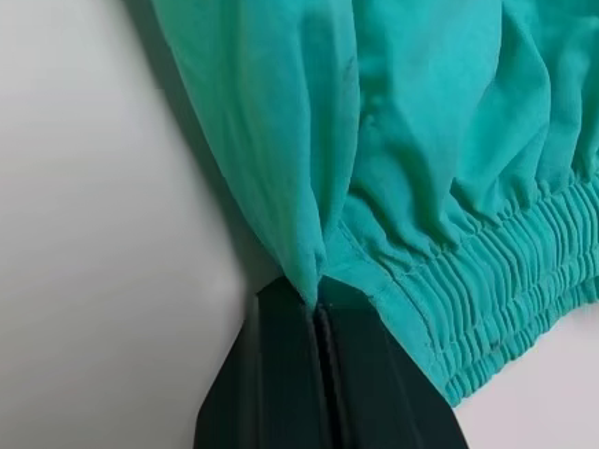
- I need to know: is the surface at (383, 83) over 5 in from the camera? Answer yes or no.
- No.
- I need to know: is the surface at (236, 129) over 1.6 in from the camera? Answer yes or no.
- Yes.
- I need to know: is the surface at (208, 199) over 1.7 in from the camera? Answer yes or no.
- Yes.
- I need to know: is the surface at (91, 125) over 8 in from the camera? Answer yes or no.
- No.
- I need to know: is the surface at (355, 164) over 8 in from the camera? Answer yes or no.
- No.
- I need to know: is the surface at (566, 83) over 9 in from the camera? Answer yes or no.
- No.
